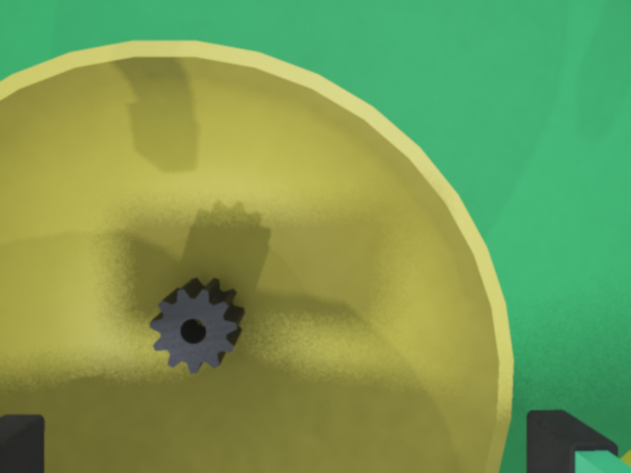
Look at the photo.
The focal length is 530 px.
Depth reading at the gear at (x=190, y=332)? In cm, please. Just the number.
15
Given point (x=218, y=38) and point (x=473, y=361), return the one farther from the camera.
point (x=218, y=38)
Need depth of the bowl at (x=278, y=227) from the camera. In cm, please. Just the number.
16
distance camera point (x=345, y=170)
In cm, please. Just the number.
14
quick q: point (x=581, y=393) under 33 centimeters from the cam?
Yes.
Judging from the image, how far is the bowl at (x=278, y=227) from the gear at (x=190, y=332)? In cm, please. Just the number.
4
